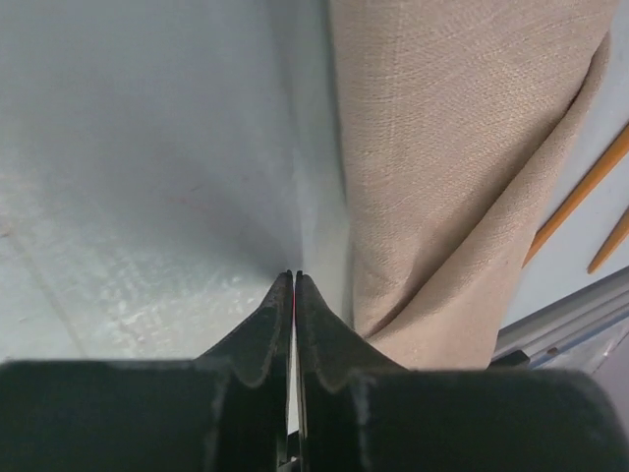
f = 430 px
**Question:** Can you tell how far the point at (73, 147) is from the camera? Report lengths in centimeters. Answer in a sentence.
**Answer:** The camera sees the point at (73, 147) at a depth of 9.2 centimeters.

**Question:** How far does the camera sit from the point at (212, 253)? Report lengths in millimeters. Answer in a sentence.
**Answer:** The estimated depth of the point at (212, 253) from the camera is 130 millimeters.

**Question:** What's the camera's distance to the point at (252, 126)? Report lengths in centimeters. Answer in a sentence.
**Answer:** The point at (252, 126) has a depth from the camera of 11.0 centimeters.

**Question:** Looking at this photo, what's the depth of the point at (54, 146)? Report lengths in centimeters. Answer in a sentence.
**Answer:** The point at (54, 146) sits 9.0 centimeters from the camera.

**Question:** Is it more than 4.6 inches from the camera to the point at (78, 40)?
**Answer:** No

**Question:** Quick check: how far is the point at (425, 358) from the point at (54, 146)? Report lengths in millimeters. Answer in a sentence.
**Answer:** The point at (54, 146) lies at a distance from the point at (425, 358) of about 159 millimeters.

